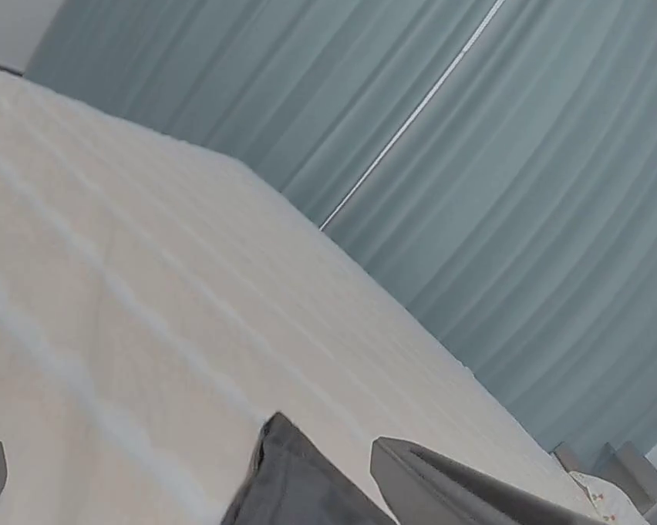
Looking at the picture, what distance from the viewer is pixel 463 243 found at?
1426 millimetres

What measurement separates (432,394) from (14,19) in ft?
6.880

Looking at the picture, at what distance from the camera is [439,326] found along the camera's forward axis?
1.461 metres

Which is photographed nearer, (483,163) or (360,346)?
(360,346)

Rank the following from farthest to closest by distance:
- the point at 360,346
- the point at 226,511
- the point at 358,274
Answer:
1. the point at 358,274
2. the point at 360,346
3. the point at 226,511

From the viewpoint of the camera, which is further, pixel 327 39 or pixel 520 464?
pixel 327 39

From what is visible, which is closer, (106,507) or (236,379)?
(106,507)

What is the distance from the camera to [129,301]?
19.4 centimetres

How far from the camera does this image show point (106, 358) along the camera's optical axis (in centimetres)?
14.8

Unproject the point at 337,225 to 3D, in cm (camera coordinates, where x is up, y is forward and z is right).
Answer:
(12.8, 142.9, 3.3)

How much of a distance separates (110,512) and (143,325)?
0.346ft

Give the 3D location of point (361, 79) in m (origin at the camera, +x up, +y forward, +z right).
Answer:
(0.637, 1.374, 0.141)

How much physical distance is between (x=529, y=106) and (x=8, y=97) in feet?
4.994

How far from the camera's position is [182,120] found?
1.418 meters

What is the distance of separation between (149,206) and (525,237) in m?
1.379

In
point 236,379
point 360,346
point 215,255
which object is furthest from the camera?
point 360,346

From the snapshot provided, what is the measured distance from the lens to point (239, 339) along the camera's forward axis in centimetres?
25.8

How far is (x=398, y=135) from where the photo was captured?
139.1 cm

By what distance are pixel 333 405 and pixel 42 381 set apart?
0.695 ft

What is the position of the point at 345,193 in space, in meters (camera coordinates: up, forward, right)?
(0.239, 1.418, 0.062)

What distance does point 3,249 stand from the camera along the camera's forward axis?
0.466 ft

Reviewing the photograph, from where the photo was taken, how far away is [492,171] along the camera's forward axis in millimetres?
1391

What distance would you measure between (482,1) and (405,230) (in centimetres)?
87.5
